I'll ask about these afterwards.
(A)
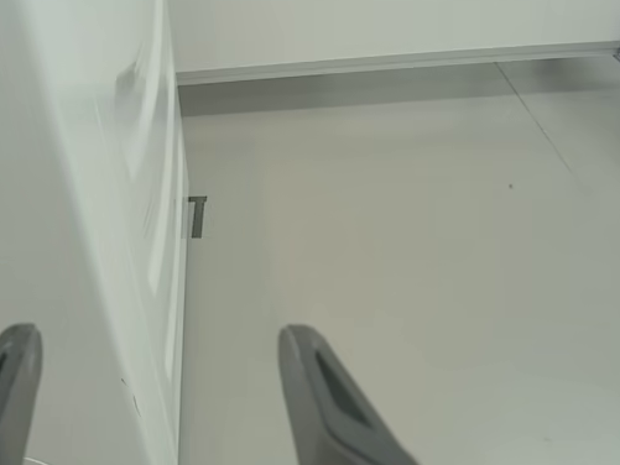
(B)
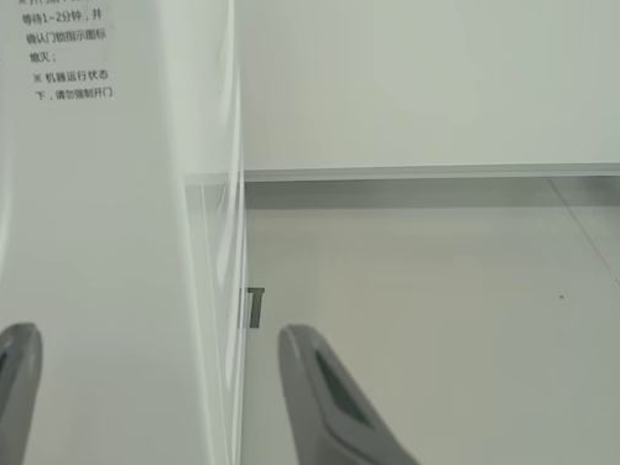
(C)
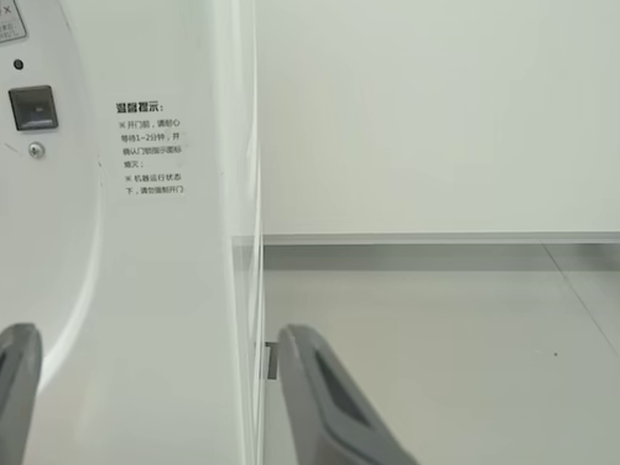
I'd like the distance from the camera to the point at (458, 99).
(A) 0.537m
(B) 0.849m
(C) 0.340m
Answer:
B
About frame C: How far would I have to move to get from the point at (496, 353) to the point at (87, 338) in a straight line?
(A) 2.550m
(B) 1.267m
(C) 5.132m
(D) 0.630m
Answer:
D
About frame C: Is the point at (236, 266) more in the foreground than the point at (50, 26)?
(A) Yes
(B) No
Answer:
B
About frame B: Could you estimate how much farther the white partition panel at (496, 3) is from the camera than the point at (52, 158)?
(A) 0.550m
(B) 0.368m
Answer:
A
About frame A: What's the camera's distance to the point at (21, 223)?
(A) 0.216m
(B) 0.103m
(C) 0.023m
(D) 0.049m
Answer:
A
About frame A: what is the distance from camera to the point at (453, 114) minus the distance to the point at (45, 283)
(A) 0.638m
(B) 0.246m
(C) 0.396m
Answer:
A
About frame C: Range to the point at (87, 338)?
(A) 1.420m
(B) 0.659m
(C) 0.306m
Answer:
C
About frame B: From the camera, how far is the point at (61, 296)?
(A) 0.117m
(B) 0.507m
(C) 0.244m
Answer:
C
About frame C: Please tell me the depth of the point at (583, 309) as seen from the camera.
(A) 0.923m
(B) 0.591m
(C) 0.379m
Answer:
A
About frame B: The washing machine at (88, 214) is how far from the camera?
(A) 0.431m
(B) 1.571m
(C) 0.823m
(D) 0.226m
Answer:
D
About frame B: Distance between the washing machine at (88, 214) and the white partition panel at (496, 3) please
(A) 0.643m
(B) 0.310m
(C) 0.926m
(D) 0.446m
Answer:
A
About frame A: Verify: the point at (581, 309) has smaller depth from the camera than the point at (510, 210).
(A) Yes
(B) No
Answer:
A
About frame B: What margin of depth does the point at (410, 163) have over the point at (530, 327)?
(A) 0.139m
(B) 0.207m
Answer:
A
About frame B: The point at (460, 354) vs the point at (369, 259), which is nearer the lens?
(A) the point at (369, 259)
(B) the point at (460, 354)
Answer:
B
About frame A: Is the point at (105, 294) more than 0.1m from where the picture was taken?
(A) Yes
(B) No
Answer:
A
